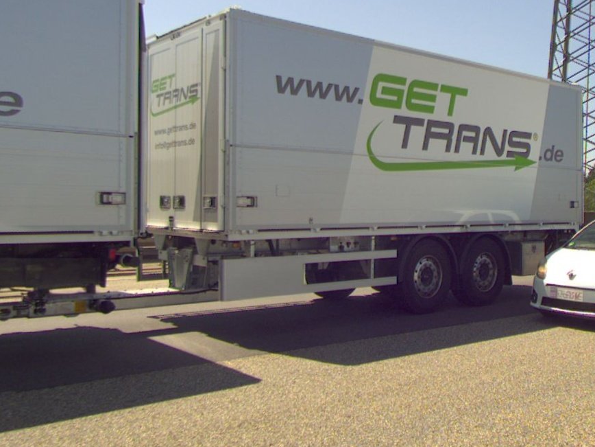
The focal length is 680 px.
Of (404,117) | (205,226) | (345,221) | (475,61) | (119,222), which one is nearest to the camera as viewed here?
(119,222)

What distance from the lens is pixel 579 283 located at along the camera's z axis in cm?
844

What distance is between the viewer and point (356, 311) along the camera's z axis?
9752 millimetres

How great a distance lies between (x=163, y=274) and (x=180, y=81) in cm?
277

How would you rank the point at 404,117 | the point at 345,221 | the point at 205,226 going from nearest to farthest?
the point at 205,226, the point at 345,221, the point at 404,117

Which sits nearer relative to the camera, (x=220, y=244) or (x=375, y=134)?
(x=220, y=244)

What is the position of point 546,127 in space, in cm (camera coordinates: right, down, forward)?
(422, -156, 1112)

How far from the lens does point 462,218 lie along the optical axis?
9.97 metres

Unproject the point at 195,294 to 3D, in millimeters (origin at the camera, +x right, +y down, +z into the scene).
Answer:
(-1250, 857, 8691)

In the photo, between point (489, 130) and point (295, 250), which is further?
point (489, 130)

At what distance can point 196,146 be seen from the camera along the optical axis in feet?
27.1

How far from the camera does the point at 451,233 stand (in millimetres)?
10555

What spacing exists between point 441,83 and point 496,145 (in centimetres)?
159

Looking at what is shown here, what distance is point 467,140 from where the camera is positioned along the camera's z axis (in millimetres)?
9949

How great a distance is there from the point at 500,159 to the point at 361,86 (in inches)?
119

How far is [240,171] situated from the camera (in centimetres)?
768

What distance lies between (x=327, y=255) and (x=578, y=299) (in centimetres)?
390

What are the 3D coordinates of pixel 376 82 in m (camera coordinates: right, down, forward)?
(1.04, -1.77, 8.79)

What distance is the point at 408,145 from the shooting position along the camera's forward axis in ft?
30.3

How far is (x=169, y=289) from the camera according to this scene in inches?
336

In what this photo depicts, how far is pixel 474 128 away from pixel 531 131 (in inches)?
55.1

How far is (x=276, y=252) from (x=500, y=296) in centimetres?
426

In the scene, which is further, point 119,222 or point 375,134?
point 375,134
